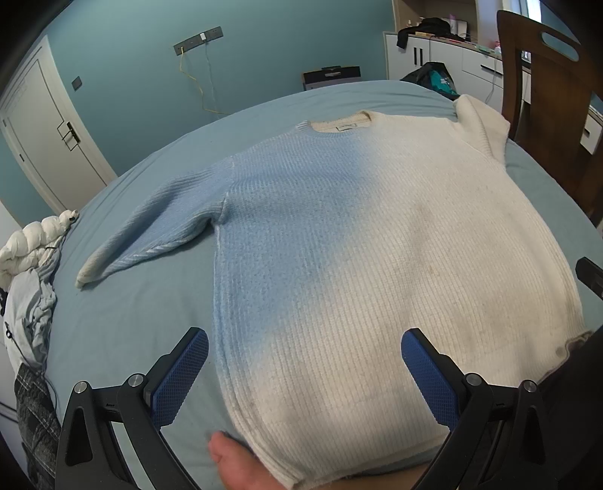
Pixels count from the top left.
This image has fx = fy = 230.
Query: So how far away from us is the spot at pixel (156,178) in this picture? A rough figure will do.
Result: ~57 centimeters
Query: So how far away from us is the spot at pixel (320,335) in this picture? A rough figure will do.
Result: ~24 centimeters
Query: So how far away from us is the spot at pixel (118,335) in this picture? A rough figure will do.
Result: ~29 centimeters
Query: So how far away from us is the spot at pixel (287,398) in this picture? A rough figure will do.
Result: ~20 centimeters
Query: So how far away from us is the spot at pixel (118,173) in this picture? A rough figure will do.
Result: ~135 centimeters
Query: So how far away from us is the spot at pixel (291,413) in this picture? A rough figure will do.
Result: ~19 centimeters
